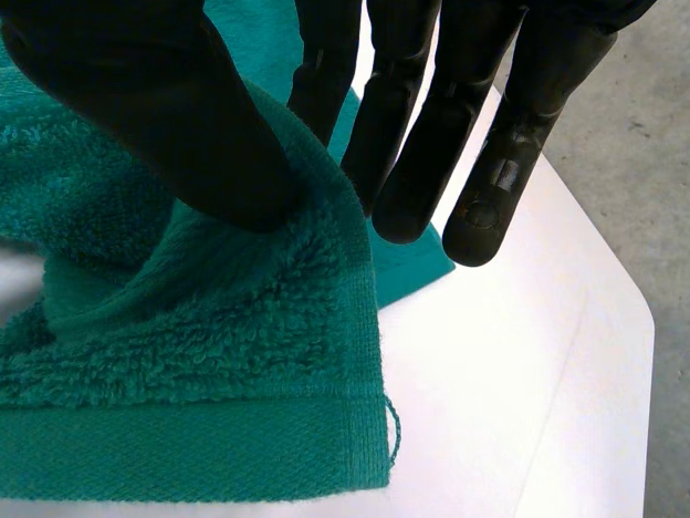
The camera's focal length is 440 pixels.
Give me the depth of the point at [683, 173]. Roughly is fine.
Around 54 centimetres
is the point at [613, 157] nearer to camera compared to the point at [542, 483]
No
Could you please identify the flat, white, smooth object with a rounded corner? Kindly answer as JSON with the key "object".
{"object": "tabletop"}
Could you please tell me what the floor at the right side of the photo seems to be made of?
It looks like concrete.
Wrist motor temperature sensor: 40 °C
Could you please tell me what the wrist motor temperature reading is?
40 °C
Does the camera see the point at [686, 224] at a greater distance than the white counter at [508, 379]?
Yes
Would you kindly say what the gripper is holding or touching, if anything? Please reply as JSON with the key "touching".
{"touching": "green towel"}
